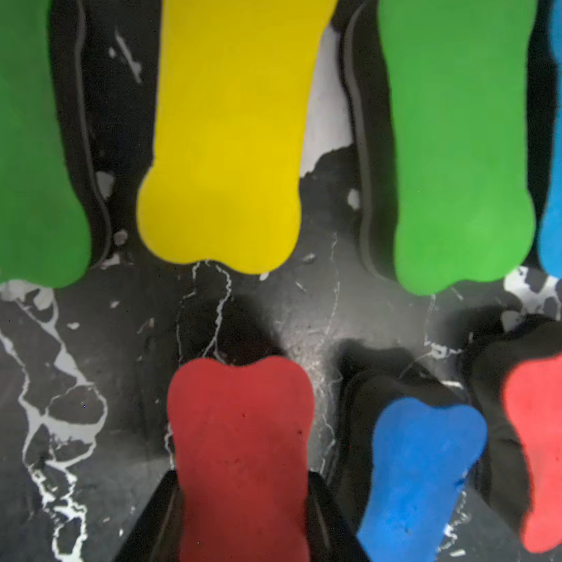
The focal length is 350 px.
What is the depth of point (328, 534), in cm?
6.9
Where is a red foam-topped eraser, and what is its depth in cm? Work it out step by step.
Position in the image: (241, 413)
Edges: (179, 483), (307, 483)
Span in pixels = 307 − 179 = 128 px
Actual span ≈ 3.2 cm
Depth = focal length × actual span ÷ span in pixels = 350 × 3.2 ÷ 128 = 8.8 cm
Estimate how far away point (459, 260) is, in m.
0.09
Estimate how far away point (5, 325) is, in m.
0.10
